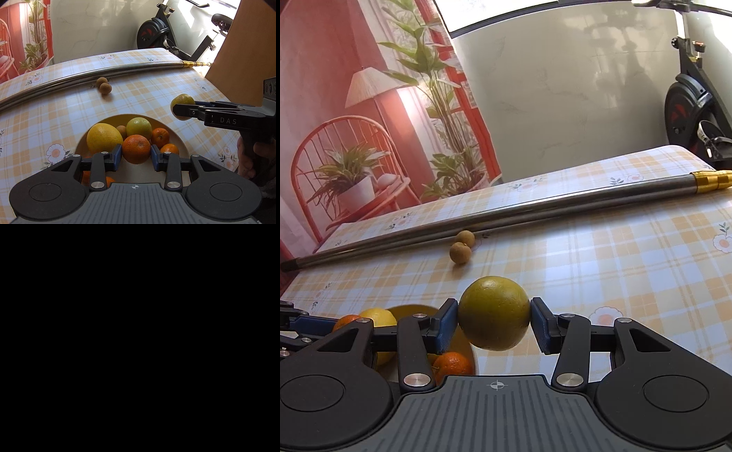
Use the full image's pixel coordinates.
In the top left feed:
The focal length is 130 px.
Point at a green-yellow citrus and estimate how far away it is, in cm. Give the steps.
Position in the image: (138, 127)
Endpoints: (126, 125), (152, 130)
Size in pixels = √((152 - 126)² + (130 - 125)²) = 26 px
Actual size ≈ 4.4 cm
Depth = focal length · actual size / size in pixels = 130 · 4.4 / 26 = 22.0 cm
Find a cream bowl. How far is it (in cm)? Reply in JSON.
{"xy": [180, 143], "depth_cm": 22.2}
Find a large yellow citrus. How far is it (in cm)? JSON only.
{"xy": [103, 137], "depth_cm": 17.2}
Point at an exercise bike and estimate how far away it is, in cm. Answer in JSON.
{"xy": [155, 36], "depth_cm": 101.4}
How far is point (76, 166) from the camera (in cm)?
7.6
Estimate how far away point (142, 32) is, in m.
1.17
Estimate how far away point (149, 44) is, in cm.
112.5
